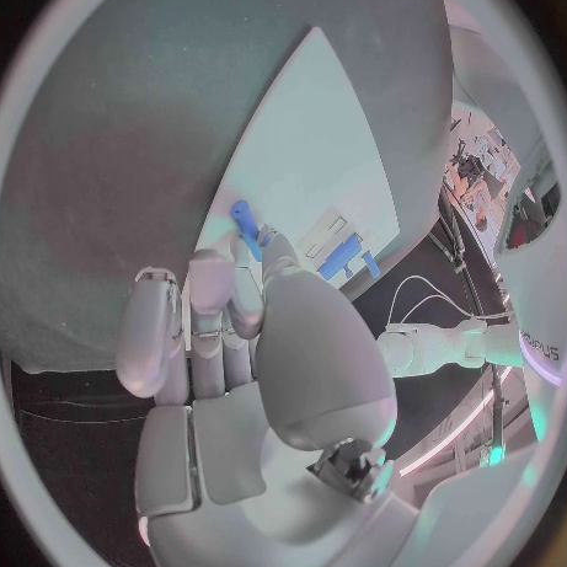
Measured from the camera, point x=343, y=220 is 173 millimeters away.
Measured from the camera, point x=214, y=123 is 68 millimeters away.
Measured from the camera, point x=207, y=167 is 85 millimeters away.
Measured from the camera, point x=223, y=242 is 133 millimeters away.
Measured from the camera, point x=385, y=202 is 207 millimeters away.
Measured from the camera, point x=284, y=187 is 121 millimeters away.
